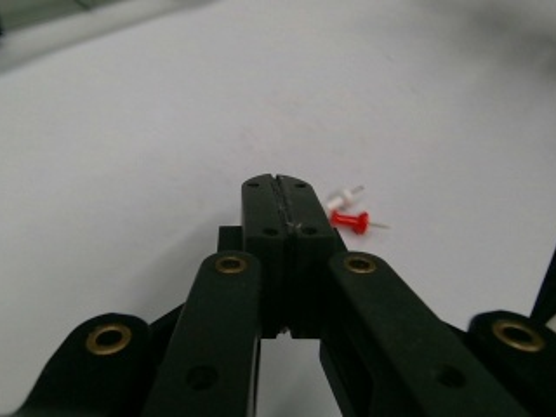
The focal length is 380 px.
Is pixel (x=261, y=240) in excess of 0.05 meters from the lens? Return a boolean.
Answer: true
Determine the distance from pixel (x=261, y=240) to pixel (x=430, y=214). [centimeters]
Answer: about 11.1 centimeters
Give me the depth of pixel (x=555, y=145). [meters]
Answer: about 0.227 meters
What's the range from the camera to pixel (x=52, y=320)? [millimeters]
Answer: about 105 millimeters
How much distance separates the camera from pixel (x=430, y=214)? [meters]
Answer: about 0.169 meters
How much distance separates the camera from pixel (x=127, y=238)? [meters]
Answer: about 0.125 meters
